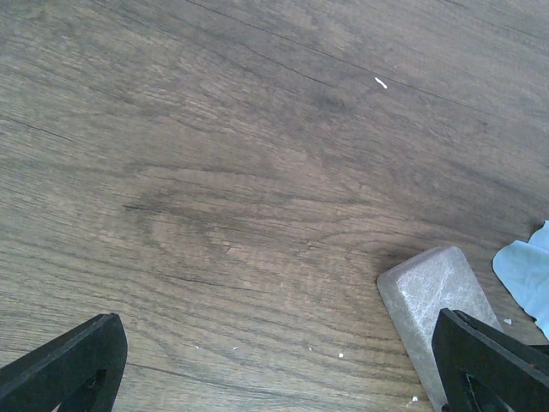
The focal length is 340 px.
Question: What's the distance to the surface at (310, 63) from the camera position (inches)?
Answer: The camera depth at the surface at (310, 63) is 12.1 inches.

Question: Estimate the camera's range to the surface at (254, 222). Measure in inches.
Answer: The camera's distance to the surface at (254, 222) comes out to 10.0 inches.

Question: What's the camera depth reading for the surface at (304, 133) (inches)?
Answer: The surface at (304, 133) is at a depth of 11.3 inches.

